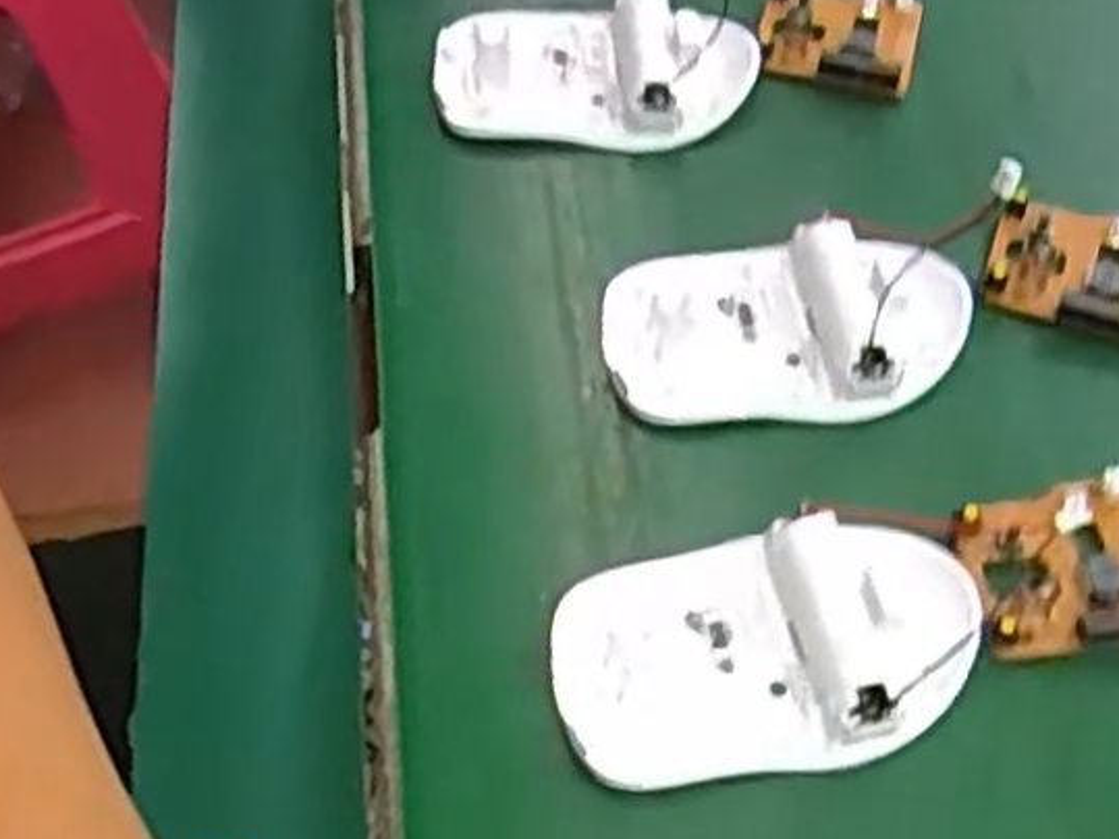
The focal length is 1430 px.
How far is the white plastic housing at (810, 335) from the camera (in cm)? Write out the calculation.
Edge pixels: (598, 325), (973, 320)
Real size ≈ 10.1 cm
Size in pixels = √((973 - 598)² + (325 - 320)²) = 375 px
Depth = focal length × real size / size in pixels = 1430 × 10.1 / 375 = 38.5 cm
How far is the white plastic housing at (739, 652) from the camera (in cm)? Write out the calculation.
Edge pixels: (555, 711), (980, 605)
Real size ≈ 10.1 cm
Size in pixels = √((980 - 555)² + (711 - 605)²) = 438 px
Depth = focal length × real size / size in pixels = 1430 × 10.1 / 438 = 33.0 cm
